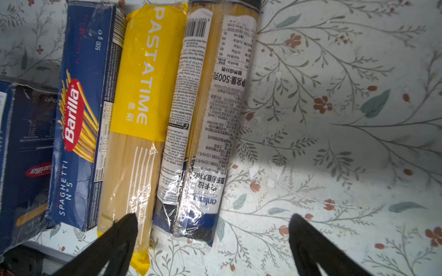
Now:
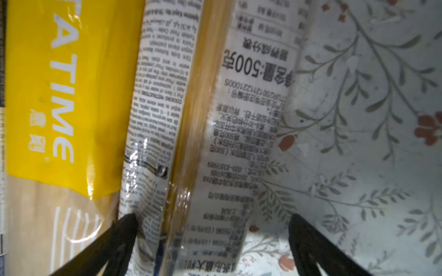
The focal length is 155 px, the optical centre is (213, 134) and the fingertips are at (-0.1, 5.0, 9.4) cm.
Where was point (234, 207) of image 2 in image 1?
[220, 144]
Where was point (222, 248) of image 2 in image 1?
[215, 167]
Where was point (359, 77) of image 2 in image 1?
[282, 81]
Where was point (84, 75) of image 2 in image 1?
[155, 85]
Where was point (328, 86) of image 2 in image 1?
[268, 86]
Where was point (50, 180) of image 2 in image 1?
[134, 134]
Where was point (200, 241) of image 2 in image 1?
[204, 161]
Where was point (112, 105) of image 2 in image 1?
[165, 98]
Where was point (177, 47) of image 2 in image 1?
[194, 71]
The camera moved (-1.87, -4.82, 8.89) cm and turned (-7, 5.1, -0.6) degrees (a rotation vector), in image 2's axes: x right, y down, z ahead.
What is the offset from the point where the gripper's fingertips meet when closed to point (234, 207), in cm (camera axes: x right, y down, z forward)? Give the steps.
Same point in image 1: (220, 144)
Lens distortion: small
Without the rotation = (220, 144) rotated by (7, -5.1, 0.6) degrees = (206, 125)
Shift in y = 125 - 207 = -82 px
Pixels from centre = 125 - 134 = -9 px
Depth = (focal length * move down - pixels from centre * move ahead) / shift = (155 * (-4.82) - (-9) * 8.89) / (-82) = (-747.1 - (-80.01)) / (-82) = -667.09 / (-82) = 8.1 cm
Right of the camera ≈ 1.1 cm
Down from the camera ≈ 3.6 cm
Offset = (right, down, depth) - fingertips = (1.1, 3.6, 8.1) - (-0.1, 5.0, 9.4) = (1.2, -1.4, -1.3) cm
Between the fingers? no
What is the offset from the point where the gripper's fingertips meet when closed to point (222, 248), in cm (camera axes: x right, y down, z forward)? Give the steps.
Same point in image 1: (215, 167)
Lens distortion: small
Without the rotation = (215, 167) rotated by (7, -5.1, 0.6) degrees = (201, 148)
Shift in y = 148 - 248 = -100 px
Pixels from centre = 148 - 134 = 14 px
Depth = (focal length * move down - pixels from centre * move ahead) / shift = (155 * (-4.82) - 14 * 8.89) / (-100) = (-747.1 - 124.46) / (-100) = -871.56 / (-100) = 8.7 cm
Right of the camera ≈ 0.5 cm
Down from the camera ≈ 6.0 cm
Offset = (right, down, depth) - fingertips = (0.5, 6.0, 8.7) - (-0.1, 5.0, 9.4) = (0.6, 1.0, -0.7) cm
Between the fingers? yes
